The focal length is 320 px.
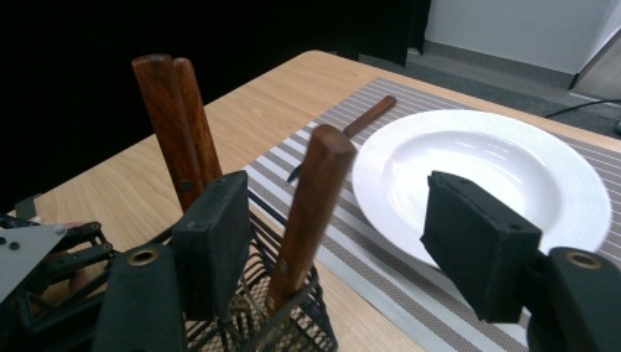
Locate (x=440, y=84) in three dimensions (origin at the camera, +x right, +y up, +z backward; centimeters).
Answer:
(68.1, 47.7, -166.1)

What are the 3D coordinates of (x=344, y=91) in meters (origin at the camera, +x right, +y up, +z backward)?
(0.055, 0.132, -0.501)

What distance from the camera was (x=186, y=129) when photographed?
152mm

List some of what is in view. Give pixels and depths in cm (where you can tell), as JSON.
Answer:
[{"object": "basket", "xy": [293, 330]}, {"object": "wooden handle", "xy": [311, 213], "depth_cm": 10.9}]

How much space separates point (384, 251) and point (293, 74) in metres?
0.388

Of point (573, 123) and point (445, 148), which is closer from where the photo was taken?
point (445, 148)

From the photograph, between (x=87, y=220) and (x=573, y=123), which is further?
(x=573, y=123)

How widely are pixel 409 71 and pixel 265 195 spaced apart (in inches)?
66.18

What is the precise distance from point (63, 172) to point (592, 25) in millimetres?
2087

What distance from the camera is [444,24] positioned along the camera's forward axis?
5.689ft

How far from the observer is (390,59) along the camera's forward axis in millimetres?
1483

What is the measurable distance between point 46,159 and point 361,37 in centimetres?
135.2

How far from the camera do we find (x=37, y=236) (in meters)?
0.205

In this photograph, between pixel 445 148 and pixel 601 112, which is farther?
pixel 601 112

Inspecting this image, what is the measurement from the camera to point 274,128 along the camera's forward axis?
0.455 meters

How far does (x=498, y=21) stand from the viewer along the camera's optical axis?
60.19 inches

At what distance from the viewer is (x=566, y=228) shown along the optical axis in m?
0.251

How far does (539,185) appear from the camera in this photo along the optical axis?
0.969ft
